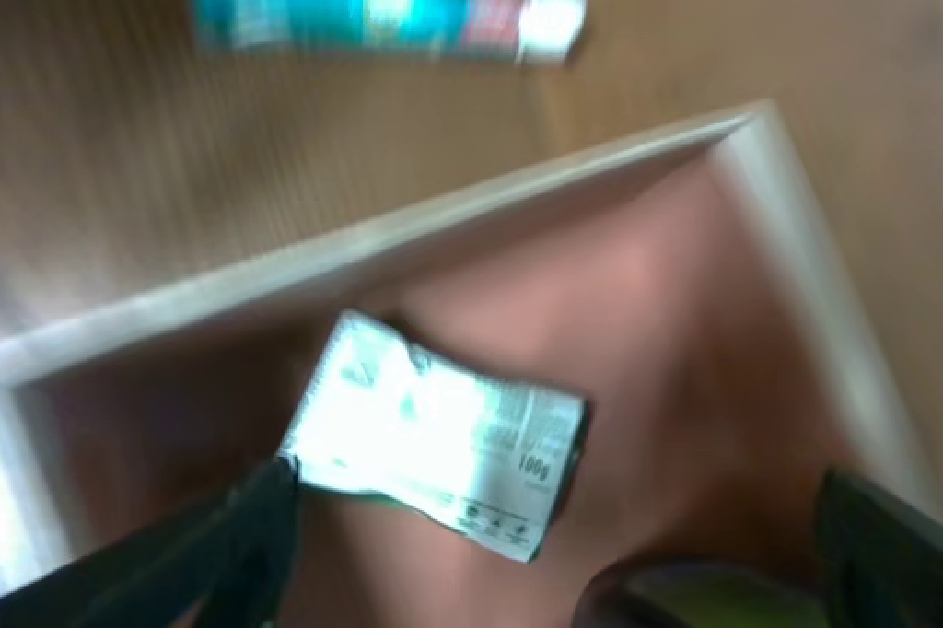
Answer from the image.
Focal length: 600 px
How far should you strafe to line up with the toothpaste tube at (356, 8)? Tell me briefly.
Around 7.4cm to the left.
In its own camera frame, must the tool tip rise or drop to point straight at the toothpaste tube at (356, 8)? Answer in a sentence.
Shift up.
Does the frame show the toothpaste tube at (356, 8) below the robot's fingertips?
No.
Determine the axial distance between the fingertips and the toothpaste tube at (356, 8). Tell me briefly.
17.2cm forward.
